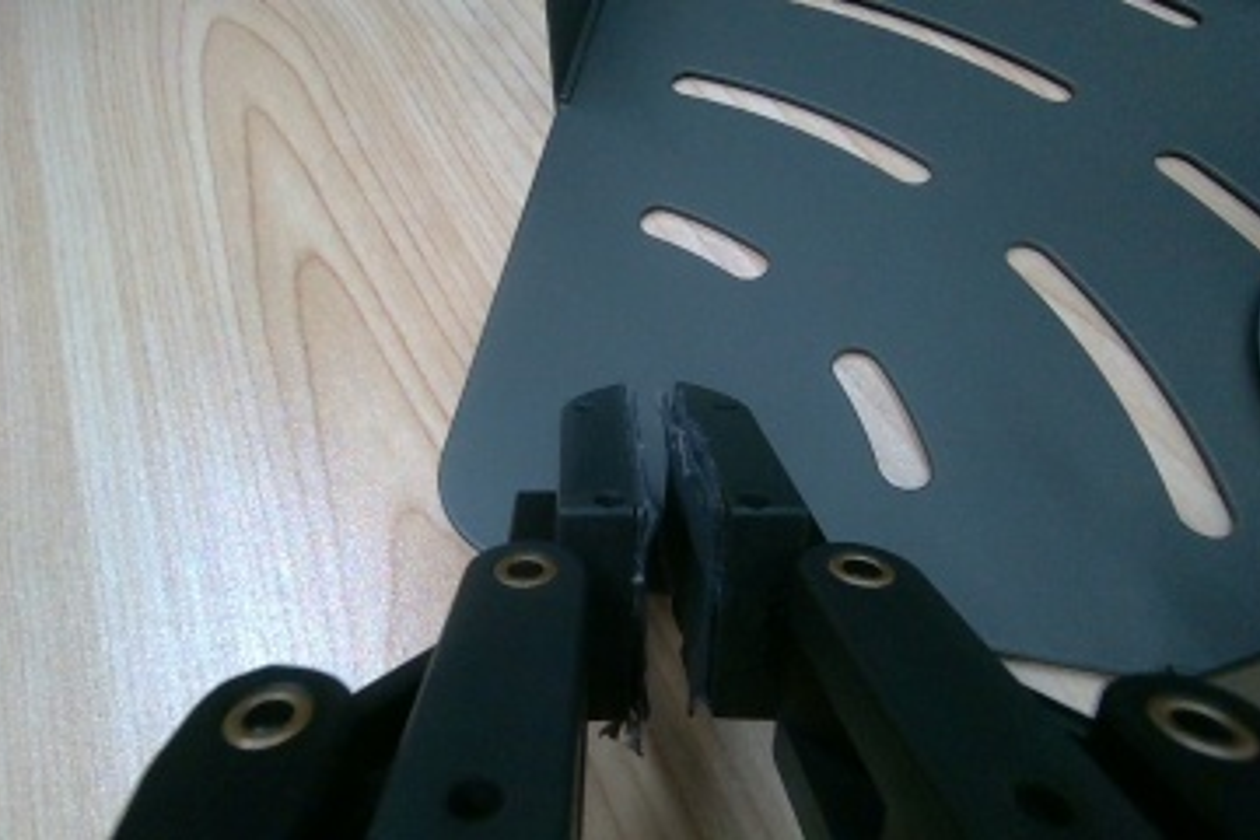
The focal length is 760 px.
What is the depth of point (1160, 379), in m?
0.120
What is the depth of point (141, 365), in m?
0.134
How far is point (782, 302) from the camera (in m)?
0.132
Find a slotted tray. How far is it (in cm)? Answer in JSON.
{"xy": [1041, 530], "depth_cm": 10.9}
